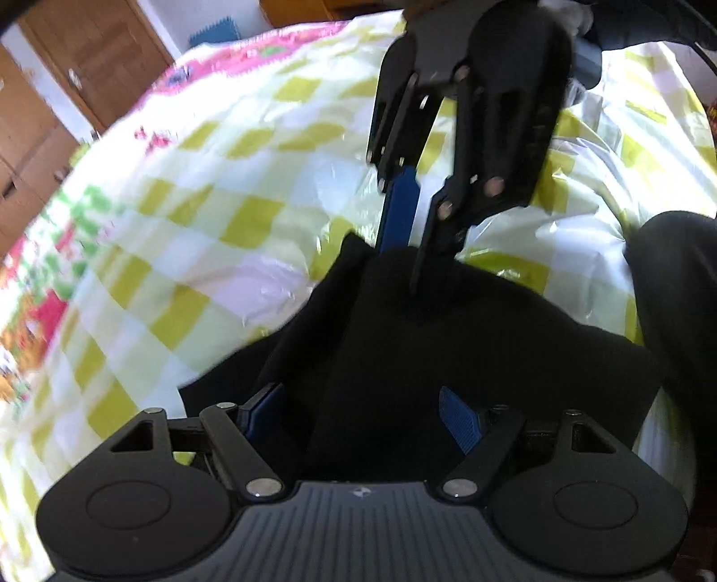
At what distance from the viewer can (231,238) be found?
0.288m

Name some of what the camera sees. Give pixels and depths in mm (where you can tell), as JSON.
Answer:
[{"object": "yellow-and-white checked bedcover", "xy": [251, 188], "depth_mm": 309}, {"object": "wooden wardrobe", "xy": [24, 112]}, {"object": "black pants", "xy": [449, 348], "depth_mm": 163}]

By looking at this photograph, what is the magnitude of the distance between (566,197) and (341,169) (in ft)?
0.616

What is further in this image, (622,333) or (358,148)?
(358,148)

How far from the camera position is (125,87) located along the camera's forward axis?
1651 mm

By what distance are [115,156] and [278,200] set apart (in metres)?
0.566

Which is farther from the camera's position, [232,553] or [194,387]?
[194,387]

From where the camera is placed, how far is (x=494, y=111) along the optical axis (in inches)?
3.92

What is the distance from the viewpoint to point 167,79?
0.790m

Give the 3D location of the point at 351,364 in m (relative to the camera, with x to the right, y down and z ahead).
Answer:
(-0.006, 0.028, 0.169)

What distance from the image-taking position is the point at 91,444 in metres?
0.210

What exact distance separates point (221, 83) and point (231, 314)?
0.589 m

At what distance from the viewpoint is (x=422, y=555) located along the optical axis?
42 mm

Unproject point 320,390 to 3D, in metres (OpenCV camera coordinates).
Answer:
(-0.022, 0.042, 0.169)

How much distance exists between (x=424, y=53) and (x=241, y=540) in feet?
0.667

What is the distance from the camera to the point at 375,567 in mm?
39

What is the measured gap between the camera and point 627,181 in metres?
0.191

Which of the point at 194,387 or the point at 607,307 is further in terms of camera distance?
the point at 194,387
